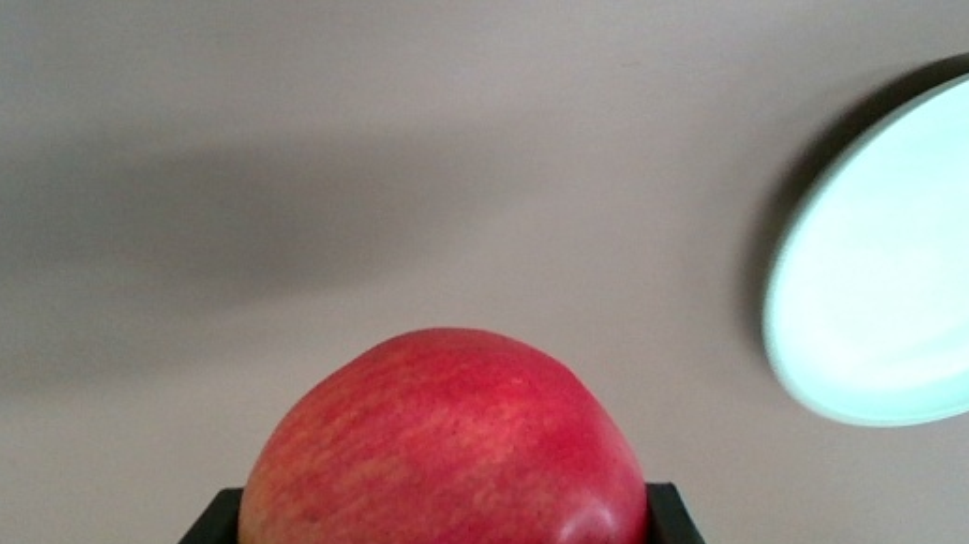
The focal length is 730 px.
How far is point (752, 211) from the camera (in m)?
0.37
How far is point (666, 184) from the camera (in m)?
0.35
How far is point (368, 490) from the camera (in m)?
0.12
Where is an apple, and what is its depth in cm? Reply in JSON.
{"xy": [445, 509], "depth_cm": 11.5}
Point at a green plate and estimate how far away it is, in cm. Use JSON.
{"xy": [932, 274], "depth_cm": 40.2}
